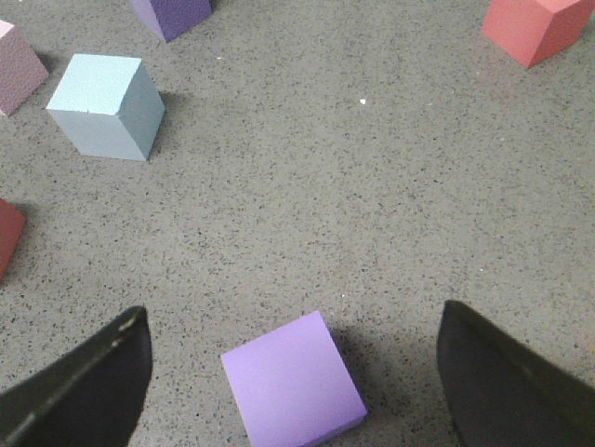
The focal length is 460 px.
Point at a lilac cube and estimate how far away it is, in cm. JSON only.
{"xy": [293, 382], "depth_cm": 24.6}
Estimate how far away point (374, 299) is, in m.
0.327
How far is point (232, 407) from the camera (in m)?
0.299
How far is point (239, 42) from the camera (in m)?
0.462
